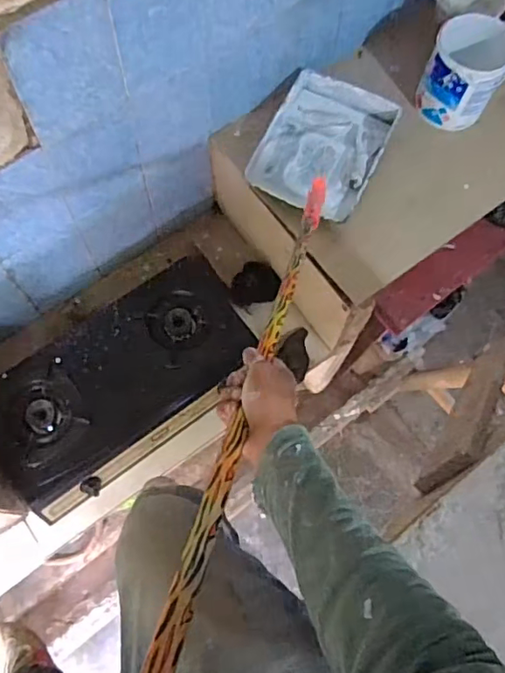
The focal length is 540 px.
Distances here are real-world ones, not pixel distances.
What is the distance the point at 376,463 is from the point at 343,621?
5.648 ft

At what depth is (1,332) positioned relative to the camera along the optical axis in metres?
1.55

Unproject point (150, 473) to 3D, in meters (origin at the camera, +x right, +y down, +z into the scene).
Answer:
(-0.256, 0.345, 1.343)

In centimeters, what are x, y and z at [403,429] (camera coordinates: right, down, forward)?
(56.6, 35.2, 203.5)

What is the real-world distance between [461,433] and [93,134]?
0.91 meters

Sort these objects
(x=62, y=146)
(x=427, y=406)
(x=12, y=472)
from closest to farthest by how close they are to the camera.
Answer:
(x=62, y=146)
(x=12, y=472)
(x=427, y=406)

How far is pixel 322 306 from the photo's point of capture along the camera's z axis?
154.4 cm

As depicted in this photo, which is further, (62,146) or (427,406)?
(427,406)

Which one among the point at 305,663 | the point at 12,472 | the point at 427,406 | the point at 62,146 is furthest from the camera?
the point at 427,406

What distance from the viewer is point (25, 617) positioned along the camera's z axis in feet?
5.69

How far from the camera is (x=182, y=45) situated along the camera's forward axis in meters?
1.11

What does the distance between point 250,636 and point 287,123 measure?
1.22m

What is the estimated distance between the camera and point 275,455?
48.1cm

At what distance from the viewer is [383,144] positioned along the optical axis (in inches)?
52.61

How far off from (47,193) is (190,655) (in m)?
1.03

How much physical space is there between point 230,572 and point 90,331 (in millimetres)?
1001

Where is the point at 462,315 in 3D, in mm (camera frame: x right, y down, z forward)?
(954, -93, 2500)

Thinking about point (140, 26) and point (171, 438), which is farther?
point (171, 438)

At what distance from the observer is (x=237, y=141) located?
1416mm

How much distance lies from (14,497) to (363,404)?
3.159 ft

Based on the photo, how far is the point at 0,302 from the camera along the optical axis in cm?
138.0

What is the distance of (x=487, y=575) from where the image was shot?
1.783ft

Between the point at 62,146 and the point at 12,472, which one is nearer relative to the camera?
the point at 62,146
